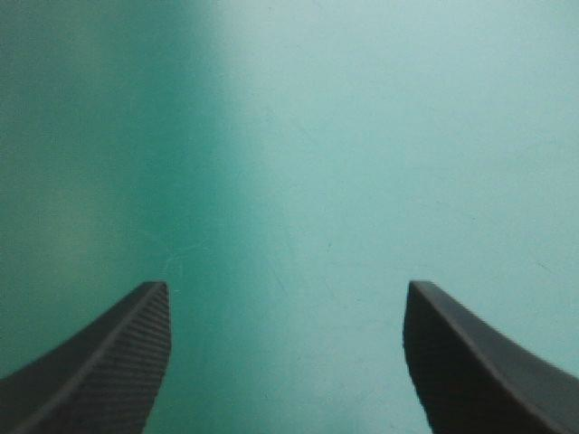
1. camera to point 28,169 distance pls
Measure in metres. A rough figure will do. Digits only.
0.27
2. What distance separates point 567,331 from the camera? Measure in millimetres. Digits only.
218
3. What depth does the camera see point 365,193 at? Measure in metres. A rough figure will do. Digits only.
0.26
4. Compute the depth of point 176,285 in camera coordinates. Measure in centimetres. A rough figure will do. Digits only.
23
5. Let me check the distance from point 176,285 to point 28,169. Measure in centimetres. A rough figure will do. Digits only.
12
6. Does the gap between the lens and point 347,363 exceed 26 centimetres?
no
